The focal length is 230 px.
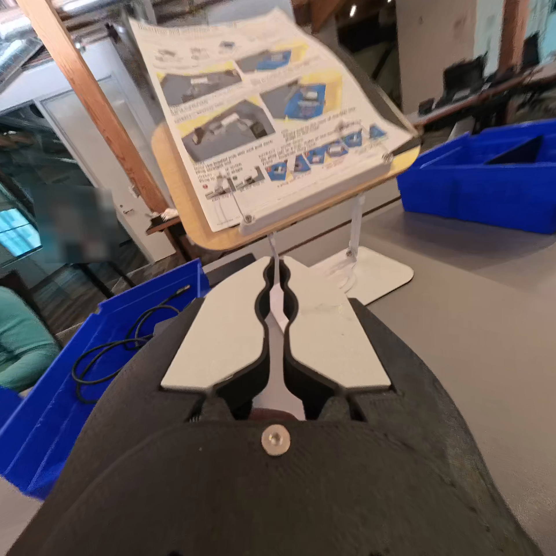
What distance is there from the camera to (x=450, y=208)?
1.459 feet

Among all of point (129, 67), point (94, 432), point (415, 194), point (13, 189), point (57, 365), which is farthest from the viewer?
point (129, 67)

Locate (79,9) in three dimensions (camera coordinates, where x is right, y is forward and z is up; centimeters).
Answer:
(-166.5, 195.4, 225.3)

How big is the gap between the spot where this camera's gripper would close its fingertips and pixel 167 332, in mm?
79

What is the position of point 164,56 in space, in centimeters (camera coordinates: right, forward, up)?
(-19.0, 38.9, 37.0)

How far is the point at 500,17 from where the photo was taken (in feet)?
14.938

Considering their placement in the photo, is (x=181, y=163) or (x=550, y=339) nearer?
(x=550, y=339)

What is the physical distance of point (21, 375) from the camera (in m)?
0.802

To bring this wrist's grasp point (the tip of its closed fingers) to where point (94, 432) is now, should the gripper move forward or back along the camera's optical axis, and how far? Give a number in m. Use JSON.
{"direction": "back", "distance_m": 0.089}

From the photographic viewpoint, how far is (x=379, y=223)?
0.545 metres

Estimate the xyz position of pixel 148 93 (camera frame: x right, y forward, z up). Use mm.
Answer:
(-1962, 3547, 2799)

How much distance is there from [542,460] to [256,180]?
36.5 cm

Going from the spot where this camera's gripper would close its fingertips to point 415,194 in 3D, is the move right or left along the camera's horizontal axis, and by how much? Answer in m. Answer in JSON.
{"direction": "right", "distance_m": 0.295}

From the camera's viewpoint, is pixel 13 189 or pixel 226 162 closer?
pixel 226 162

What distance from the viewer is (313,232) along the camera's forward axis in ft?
2.099

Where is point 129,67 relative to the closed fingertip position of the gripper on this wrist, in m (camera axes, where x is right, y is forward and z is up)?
(-2.125, 3.185, 2.987)

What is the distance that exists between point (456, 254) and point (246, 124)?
37.6 cm

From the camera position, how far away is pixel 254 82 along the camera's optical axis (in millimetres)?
360

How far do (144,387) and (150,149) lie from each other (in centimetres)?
423.1

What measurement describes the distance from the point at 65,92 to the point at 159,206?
83.04 inches

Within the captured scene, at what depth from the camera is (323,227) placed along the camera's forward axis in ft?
2.132

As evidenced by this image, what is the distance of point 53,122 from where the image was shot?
2978mm

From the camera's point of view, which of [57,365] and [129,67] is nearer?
[57,365]

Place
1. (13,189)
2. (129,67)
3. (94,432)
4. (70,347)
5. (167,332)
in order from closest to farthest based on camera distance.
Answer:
(94,432), (167,332), (70,347), (13,189), (129,67)

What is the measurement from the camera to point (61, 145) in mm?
3412

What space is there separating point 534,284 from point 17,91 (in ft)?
15.625

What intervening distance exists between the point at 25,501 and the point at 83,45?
438.1cm
